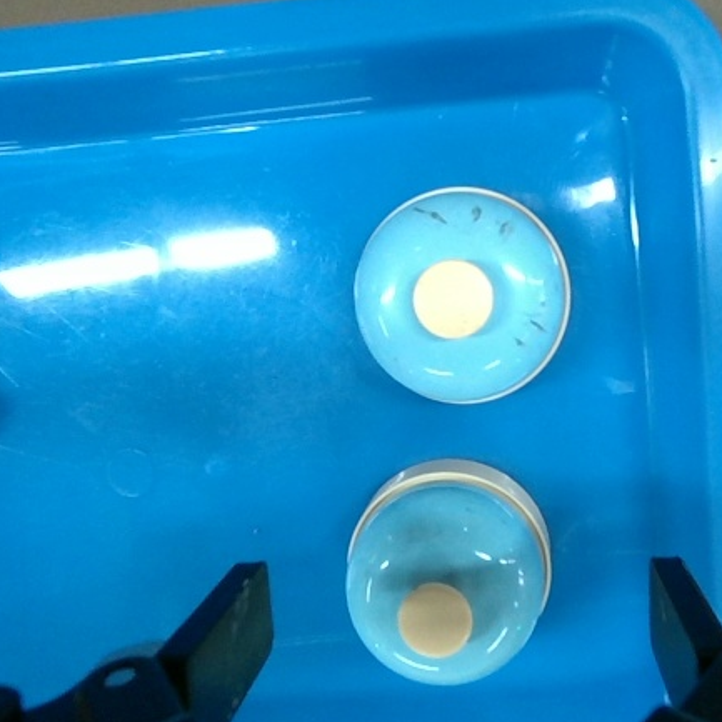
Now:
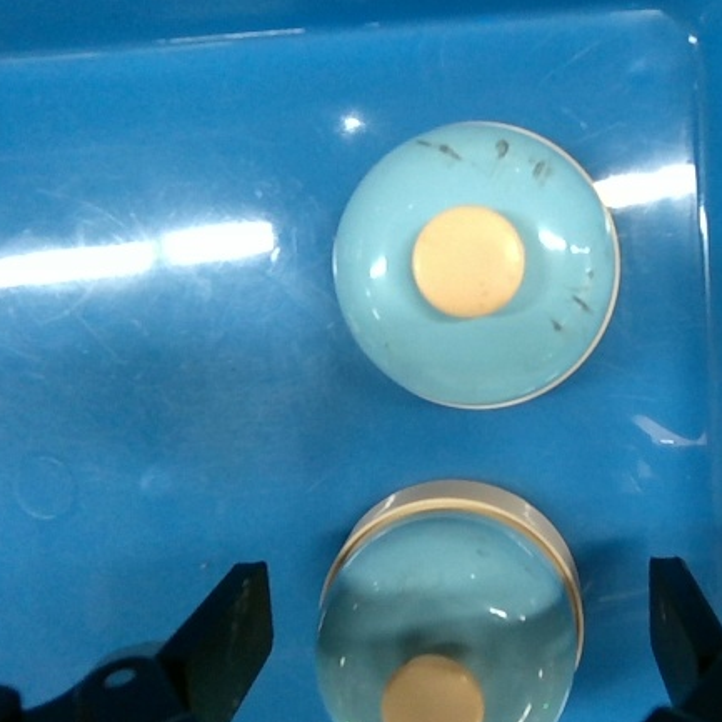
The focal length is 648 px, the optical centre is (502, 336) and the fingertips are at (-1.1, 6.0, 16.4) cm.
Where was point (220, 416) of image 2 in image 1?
[267, 413]
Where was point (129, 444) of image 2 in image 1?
[196, 437]
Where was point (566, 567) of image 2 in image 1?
[534, 520]
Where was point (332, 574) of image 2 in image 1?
[359, 529]
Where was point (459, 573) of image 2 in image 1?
[452, 526]
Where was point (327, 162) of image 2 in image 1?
[346, 214]
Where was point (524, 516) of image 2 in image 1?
[502, 483]
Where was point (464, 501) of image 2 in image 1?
[456, 474]
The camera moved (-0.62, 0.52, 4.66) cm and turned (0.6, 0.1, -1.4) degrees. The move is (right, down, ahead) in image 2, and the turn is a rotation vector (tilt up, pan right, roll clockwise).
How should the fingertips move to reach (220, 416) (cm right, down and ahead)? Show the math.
Match in image 1: (267, 413)
Lens distortion: small
Without the rotation = (267, 413) rotated by (-0.6, -0.1, 1.4) degrees = (264, 414)
Shift in x = 264 - 220 = 44 px
Pixels from centre = 264 - 502 = -238 px
Depth = (focal length * move right - pixels from centre * move ahead) / shift = (648 * (-0.62) - (-238) * 4.66) / 44 = (-401.76 - (-1109.08)) / 44 = 707.32 / 44 = 16.1 cm
Right of the camera = (x - centre x) * depth / focal length = (220 - 502) * 16.1 / 648 = -7.0 cm
Down from the camera = (y - centre y) * depth / focal length = (416 - 336) * 16.1 / 648 = 2.0 cm
From the fingertips = (right, down, depth) - fingertips = (-7.0, 2.0, 16.1) - (-1.1, 6.0, 16.4) = (-5.9, -4.0, -0.3) cm
Between the fingers? no
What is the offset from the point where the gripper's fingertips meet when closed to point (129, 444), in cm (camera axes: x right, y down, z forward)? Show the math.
Match in image 1: (196, 437)
Lens distortion: small
Without the rotation = (196, 437) rotated by (-0.6, -0.1, 1.4) degrees = (192, 437)
Shift in x = 192 - 129 = 63 px
Pixels from centre = 192 - 502 = -310 px
Depth = (focal length * move right - pixels from centre * move ahead) / shift = (648 * (-0.62) - (-310) * 4.66) / 63 = (-401.76 - (-1444.6)) / 63 = 1042.84 / 63 = 16.6 cm
Right of the camera = (x - centre x) * depth / focal length = (129 - 502) * 16.6 / 648 = -9.6 cm
Down from the camera = (y - centre y) * depth / focal length = (444 - 336) * 16.6 / 648 = 2.8 cm
From the fingertips = (right, down, depth) - fingertips = (-9.6, 2.8, 16.6) - (-1.1, 6.0, 16.4) = (-8.5, -3.2, 0.2) cm
Between the fingers? no
